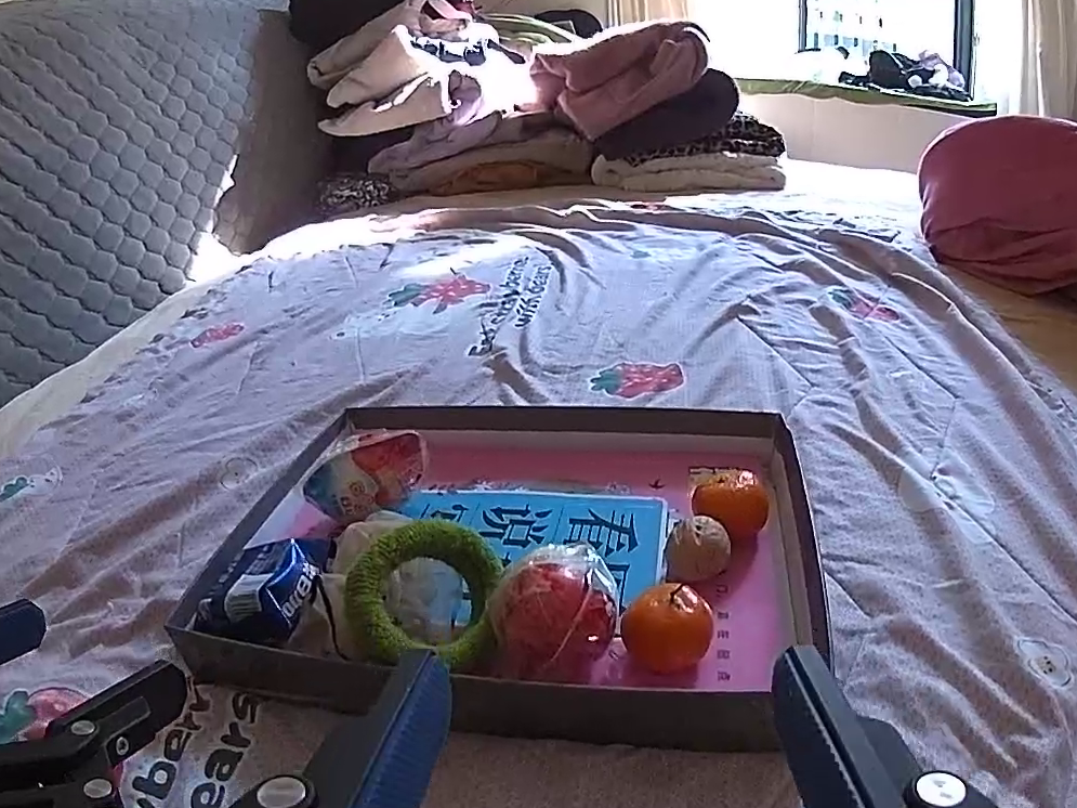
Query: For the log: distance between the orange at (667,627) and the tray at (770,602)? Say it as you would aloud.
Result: Three inches
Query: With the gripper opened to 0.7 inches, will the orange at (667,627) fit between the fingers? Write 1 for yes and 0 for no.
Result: 0
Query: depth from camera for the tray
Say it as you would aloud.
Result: Twelve inches
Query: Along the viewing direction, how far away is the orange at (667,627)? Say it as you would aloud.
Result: Ten inches
